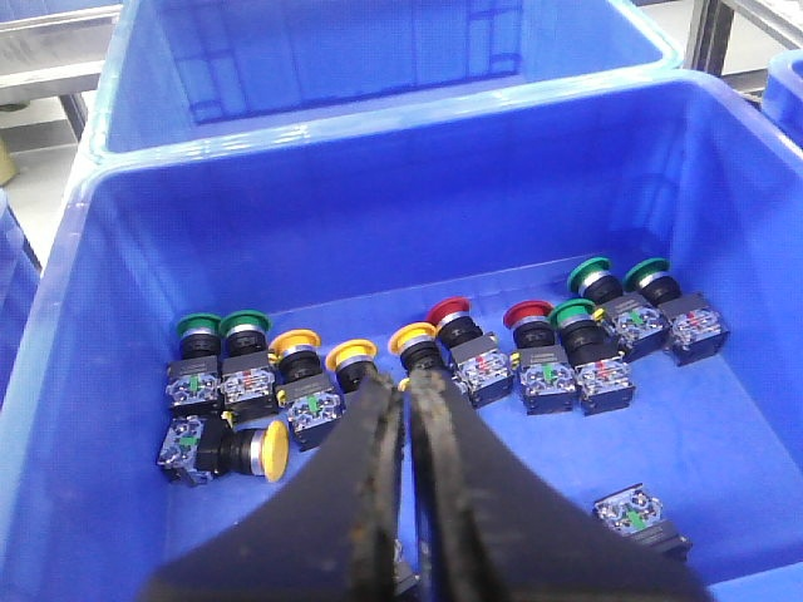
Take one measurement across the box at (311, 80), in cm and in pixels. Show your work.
Actual span: about 37.1 cm
Edges: (102, 80), (609, 80)
Span in the image = 609 - 102 = 507 px
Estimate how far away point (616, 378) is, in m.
0.412
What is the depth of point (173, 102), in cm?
61.2
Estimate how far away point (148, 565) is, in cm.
34.6
